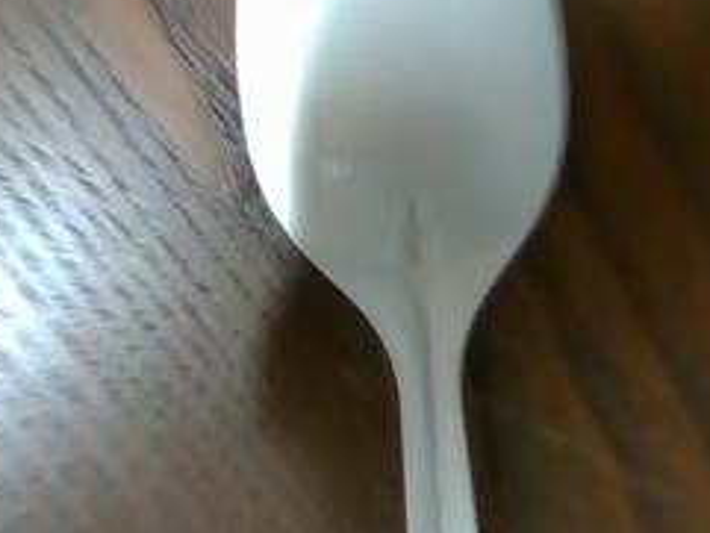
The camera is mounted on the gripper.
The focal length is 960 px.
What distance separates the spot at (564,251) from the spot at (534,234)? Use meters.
0.004
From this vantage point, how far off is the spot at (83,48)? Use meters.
0.115
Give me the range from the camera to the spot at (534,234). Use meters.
0.119
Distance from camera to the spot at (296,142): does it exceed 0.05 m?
Yes
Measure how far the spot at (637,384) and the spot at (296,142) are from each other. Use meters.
0.055
